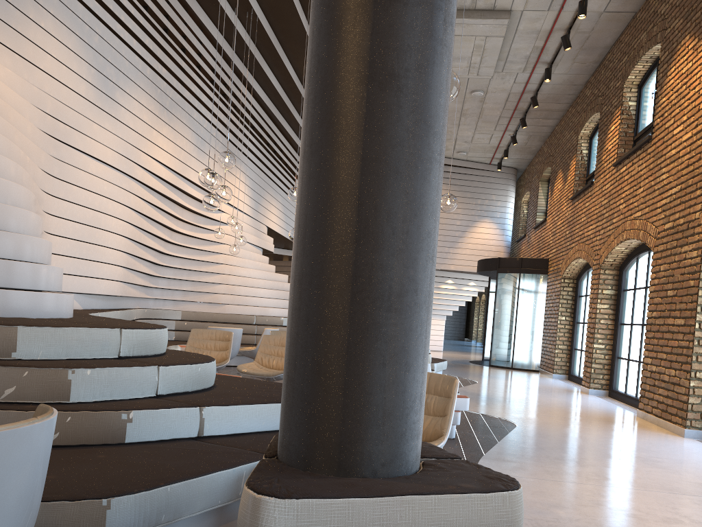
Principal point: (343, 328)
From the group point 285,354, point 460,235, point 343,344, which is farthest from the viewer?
point 460,235

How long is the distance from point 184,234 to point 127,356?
22.4 feet

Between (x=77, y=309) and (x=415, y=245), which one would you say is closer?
(x=415, y=245)

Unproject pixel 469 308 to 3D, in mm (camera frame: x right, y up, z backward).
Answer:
(7697, 1252, -36936)

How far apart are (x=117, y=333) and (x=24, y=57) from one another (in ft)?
10.9

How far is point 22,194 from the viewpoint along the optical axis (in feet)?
13.8

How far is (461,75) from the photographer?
12.1 metres

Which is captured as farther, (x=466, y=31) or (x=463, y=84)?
(x=463, y=84)

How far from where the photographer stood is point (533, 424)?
680 centimetres

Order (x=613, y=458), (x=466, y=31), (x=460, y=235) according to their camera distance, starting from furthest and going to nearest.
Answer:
1. (x=460, y=235)
2. (x=466, y=31)
3. (x=613, y=458)

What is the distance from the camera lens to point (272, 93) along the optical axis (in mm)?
12282

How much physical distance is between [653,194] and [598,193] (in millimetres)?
2746

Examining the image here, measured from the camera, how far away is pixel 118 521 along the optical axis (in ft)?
7.20

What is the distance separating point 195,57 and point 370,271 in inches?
347

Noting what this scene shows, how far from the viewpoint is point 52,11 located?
18.1 feet

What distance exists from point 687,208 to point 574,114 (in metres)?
7.02

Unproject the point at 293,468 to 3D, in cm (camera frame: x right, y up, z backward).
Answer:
(-12, -34, -146)

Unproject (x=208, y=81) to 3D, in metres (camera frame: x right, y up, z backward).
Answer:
(-2.13, 3.87, -9.45)

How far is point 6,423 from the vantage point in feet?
8.83

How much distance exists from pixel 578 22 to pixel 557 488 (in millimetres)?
8800

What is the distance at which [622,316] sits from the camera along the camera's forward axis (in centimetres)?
1020

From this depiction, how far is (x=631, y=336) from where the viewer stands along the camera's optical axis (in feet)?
31.7

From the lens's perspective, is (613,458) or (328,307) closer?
(328,307)
